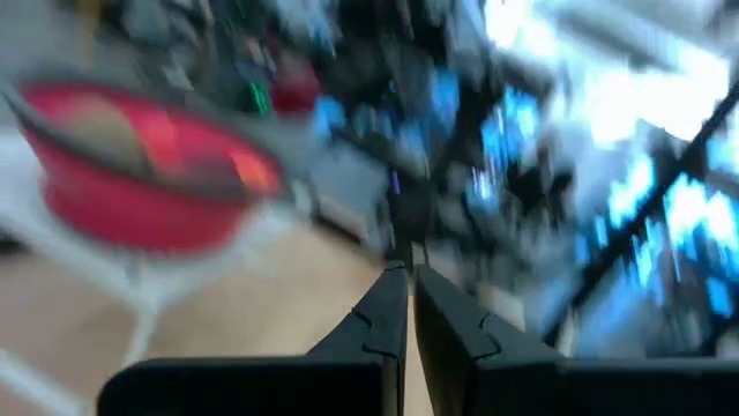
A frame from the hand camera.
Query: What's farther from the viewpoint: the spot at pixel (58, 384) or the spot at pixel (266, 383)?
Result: spot at pixel (58, 384)
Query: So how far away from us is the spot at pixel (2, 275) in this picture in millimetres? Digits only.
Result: 354
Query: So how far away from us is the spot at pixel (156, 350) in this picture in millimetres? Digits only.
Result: 359
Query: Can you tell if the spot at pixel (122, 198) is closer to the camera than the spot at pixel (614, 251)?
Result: Yes.
